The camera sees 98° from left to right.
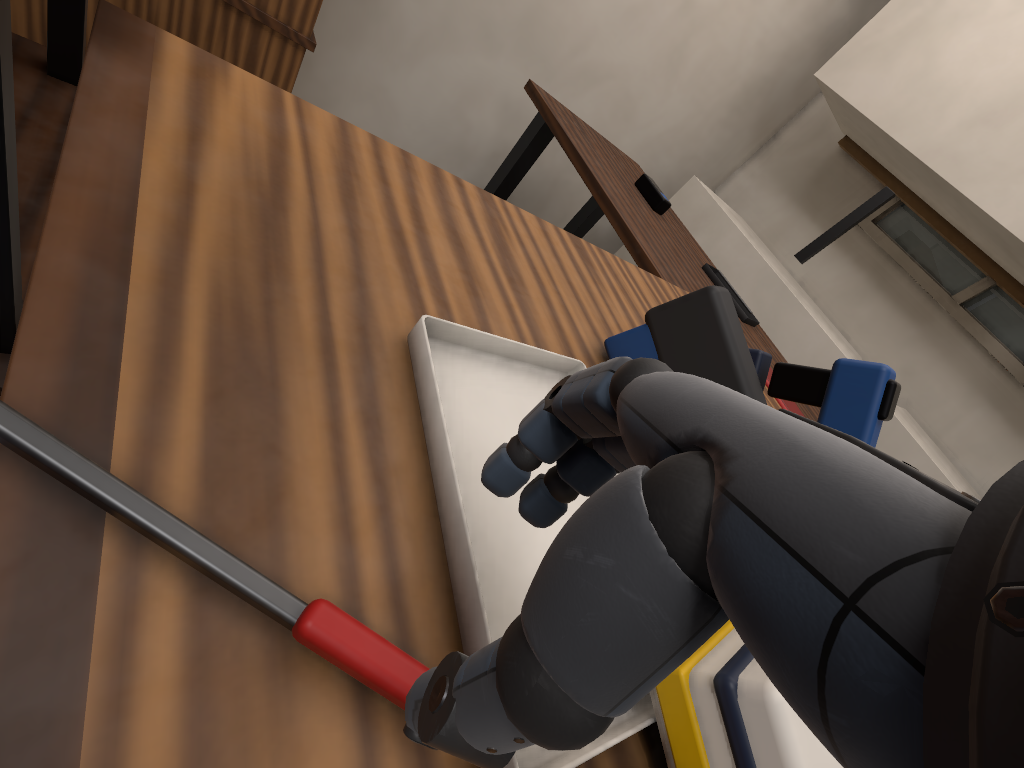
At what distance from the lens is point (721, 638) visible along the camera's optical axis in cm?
28.7

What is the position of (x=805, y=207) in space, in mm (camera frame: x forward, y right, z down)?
(2763, 1813, -1090)

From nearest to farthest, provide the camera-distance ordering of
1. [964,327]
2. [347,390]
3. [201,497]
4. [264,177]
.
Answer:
1. [201,497]
2. [347,390]
3. [264,177]
4. [964,327]

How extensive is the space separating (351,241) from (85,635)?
321mm

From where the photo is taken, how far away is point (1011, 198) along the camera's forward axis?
66.09 inches

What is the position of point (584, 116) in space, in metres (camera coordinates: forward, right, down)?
(2.385, 0.386, -1.426)

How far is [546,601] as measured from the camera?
75 millimetres

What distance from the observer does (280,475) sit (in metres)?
0.245

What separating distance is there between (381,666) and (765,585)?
8.14 inches

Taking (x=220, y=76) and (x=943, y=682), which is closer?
(x=943, y=682)

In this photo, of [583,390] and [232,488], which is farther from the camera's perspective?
[232,488]

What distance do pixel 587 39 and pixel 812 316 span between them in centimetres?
163.7

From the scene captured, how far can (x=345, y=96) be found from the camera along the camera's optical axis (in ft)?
6.359

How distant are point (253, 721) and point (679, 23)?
2850 mm

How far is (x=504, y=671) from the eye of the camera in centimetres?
7.9

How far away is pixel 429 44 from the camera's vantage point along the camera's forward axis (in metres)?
1.878

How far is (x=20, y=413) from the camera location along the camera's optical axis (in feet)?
0.607

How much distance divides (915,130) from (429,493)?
265.3 centimetres

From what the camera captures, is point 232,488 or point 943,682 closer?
point 943,682

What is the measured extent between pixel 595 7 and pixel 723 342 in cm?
219.5

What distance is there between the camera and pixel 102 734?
0.157m

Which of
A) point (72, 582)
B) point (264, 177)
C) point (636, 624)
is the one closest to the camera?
point (636, 624)

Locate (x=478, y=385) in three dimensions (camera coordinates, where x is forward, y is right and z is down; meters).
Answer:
(0.390, -0.029, 0.001)
